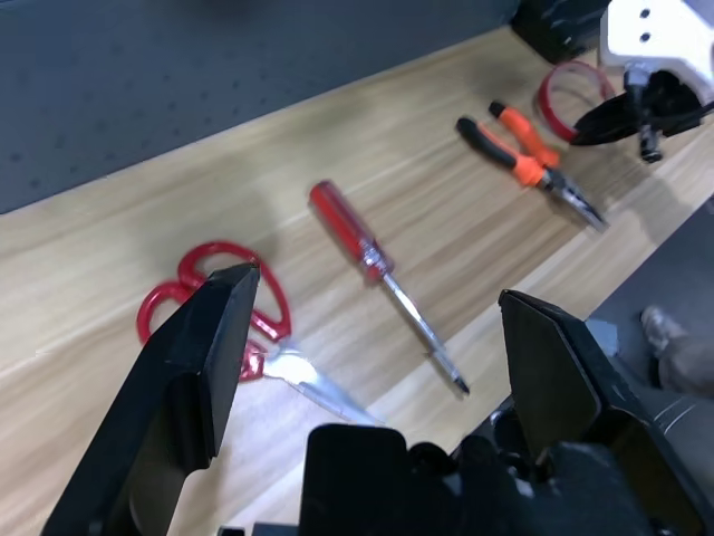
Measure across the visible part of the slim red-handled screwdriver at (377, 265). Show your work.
Real size ~ 15.5 cm
Edge pixels: (315, 185), (448, 356)
Size in the image = sqrt((448 - 315)**2 + (356 - 185)**2) = 217 px
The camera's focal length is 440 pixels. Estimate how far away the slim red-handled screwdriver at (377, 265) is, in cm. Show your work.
Depth = focal length * real size / size in the image = 440 * 15.5 / 217 = 31.4 cm
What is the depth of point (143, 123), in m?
0.29
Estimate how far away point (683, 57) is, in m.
0.28
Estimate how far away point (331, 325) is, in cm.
29.8
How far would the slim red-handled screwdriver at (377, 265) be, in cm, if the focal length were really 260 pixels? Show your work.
Depth = focal length * real size / size in the image = 260 * 15.5 / 217 = 18.6 cm
